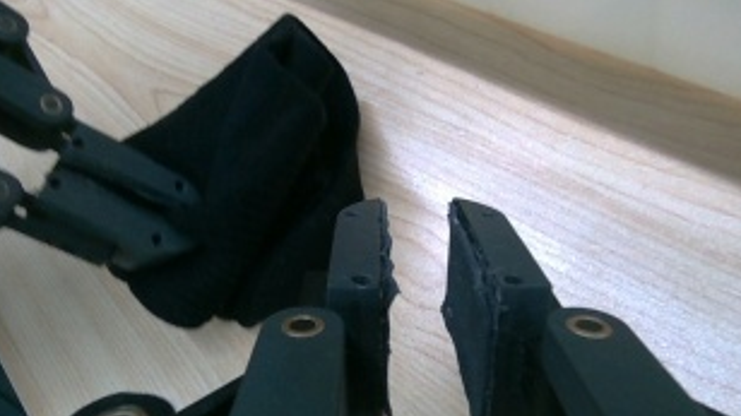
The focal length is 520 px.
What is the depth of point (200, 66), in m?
0.243
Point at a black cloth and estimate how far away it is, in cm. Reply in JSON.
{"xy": [258, 138], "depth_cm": 14.6}
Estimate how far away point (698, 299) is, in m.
0.130
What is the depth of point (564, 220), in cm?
15.0
